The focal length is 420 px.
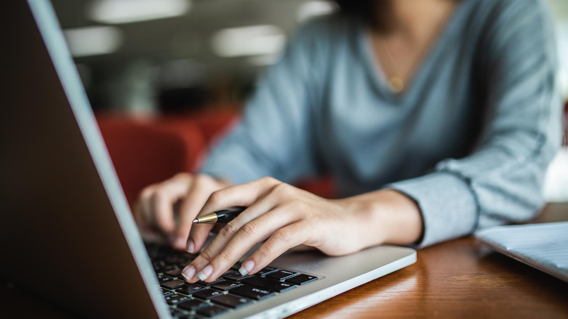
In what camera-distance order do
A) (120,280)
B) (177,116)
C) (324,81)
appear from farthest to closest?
(177,116), (324,81), (120,280)

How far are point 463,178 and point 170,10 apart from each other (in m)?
6.90

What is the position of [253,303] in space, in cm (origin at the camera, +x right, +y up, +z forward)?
(-2, -10, 29)

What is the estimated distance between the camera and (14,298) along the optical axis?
394 millimetres

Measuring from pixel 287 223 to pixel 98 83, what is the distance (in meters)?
12.7

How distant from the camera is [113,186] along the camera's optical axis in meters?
0.22

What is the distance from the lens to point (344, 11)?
0.98m

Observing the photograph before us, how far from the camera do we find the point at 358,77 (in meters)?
0.90

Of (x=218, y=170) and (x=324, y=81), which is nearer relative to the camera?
(x=218, y=170)

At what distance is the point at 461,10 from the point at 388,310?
67cm

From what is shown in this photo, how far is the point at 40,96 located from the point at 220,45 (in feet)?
31.7

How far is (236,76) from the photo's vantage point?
12.5 metres

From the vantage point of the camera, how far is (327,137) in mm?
957

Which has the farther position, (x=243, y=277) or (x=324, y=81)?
(x=324, y=81)

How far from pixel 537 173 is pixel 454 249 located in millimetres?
181

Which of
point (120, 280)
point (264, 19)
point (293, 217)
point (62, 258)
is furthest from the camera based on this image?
point (264, 19)

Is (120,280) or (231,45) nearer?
(120,280)

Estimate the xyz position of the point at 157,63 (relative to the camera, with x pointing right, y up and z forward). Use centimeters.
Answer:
(-332, 252, 1107)

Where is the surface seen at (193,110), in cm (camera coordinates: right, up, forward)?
(-243, 132, 1139)

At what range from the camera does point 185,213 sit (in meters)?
0.53

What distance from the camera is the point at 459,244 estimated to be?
0.47 m

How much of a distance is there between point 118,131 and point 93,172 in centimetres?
125

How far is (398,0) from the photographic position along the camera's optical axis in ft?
2.79
